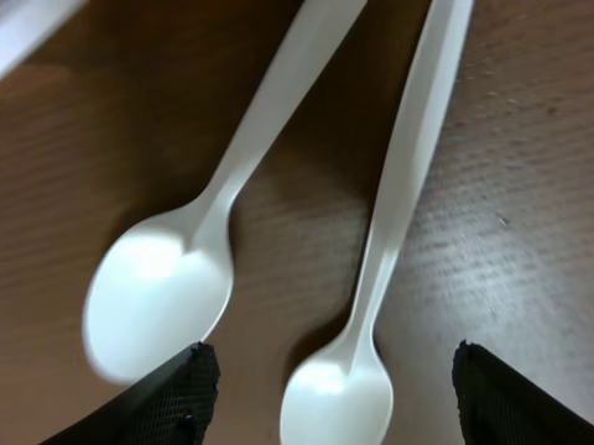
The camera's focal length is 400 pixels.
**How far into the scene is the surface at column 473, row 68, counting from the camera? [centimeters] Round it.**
about 9 cm

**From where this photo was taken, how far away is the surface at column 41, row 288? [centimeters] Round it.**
about 14 cm

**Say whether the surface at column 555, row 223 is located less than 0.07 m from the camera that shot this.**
no

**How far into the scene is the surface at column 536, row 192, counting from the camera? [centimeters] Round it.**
about 10 cm

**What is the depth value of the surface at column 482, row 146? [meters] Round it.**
about 0.10 m

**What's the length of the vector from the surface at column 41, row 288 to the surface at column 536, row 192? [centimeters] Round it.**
about 16 cm

